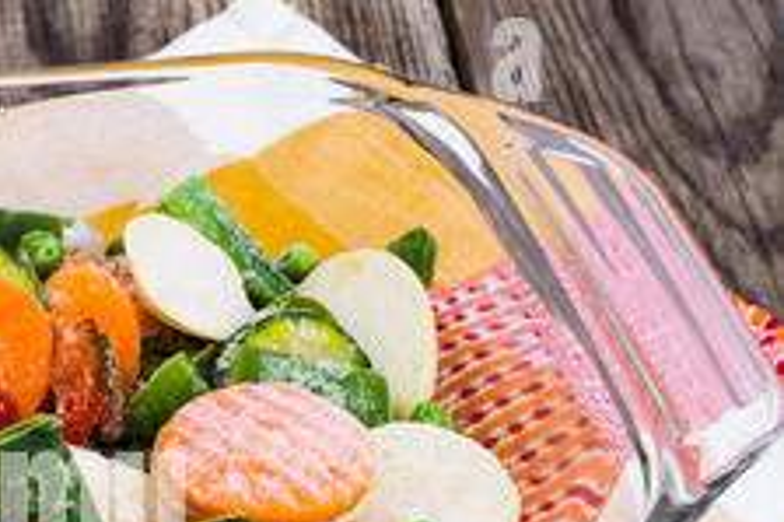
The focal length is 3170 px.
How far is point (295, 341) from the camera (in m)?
0.62
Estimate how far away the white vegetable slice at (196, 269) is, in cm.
64.3
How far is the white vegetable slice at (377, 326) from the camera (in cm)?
64.1
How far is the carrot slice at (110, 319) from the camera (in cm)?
63.2
